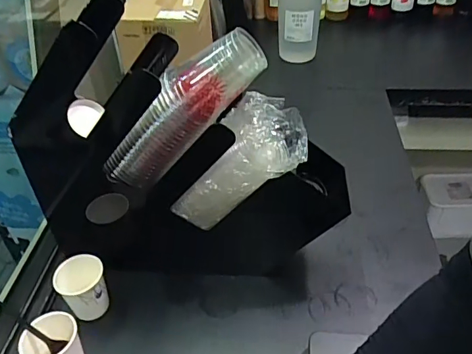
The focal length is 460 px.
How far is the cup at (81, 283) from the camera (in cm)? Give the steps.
Edges: (81, 253), (81, 320)
Physical span ≈ 9.7 cm
Span in pixels = 320 - 253 = 67 px
Depth = focal length × physical span / span in pixels = 460 × 9.7 / 67 = 66.6 cm
